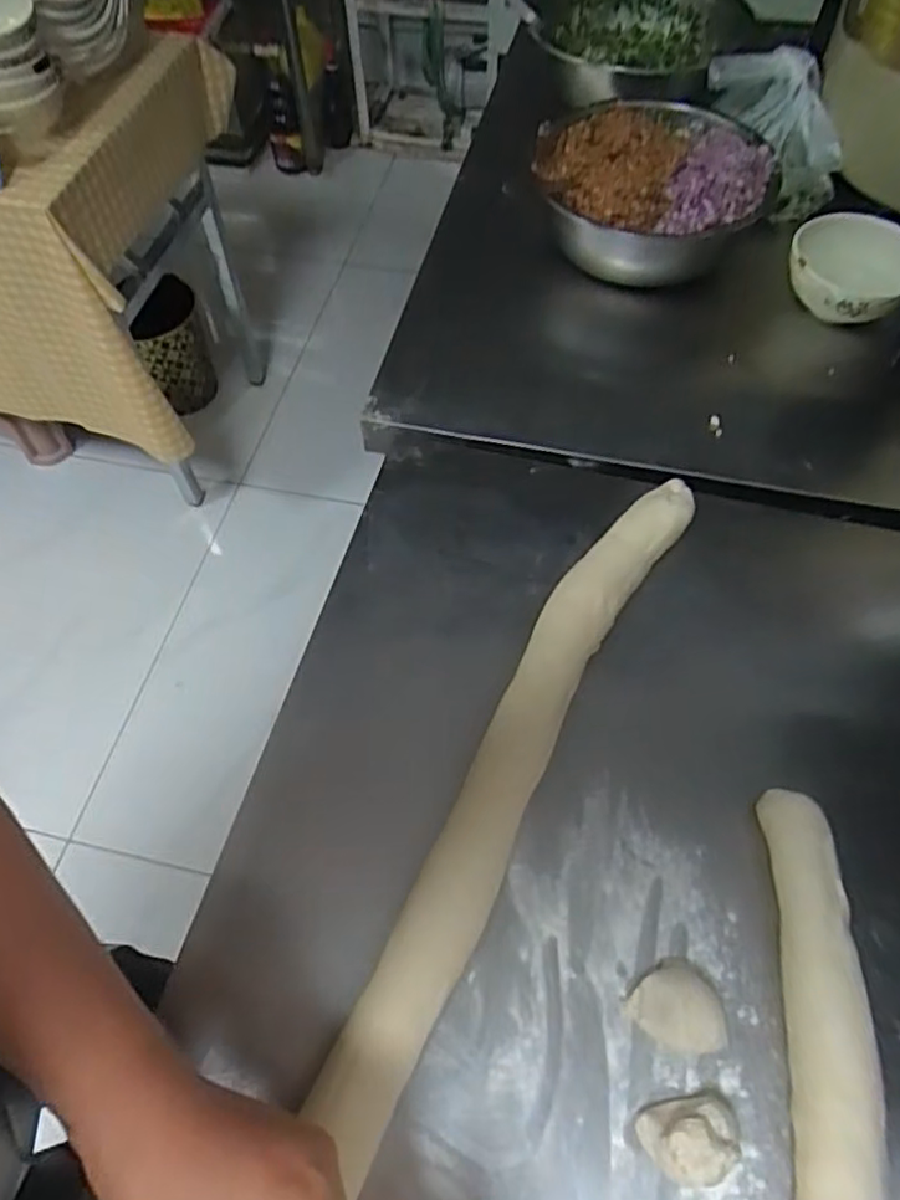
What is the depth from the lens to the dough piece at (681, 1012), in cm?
43.9
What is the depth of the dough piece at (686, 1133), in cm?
40.3
